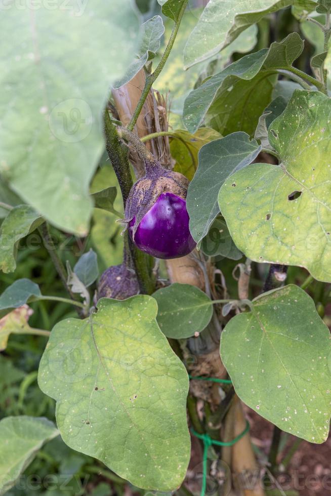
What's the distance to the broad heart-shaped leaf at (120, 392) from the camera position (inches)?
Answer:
The broad heart-shaped leaf at (120, 392) lies at roughly 24.3 inches from the camera.
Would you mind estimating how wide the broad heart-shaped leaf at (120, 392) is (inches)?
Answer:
In reality, the broad heart-shaped leaf at (120, 392) is 4.6 inches wide.
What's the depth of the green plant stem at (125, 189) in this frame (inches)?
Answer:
The camera sees the green plant stem at (125, 189) at a depth of 24.6 inches.
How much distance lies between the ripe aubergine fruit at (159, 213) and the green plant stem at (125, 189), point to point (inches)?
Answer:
The actual distance between the ripe aubergine fruit at (159, 213) and the green plant stem at (125, 189) is close to 2.0 inches.
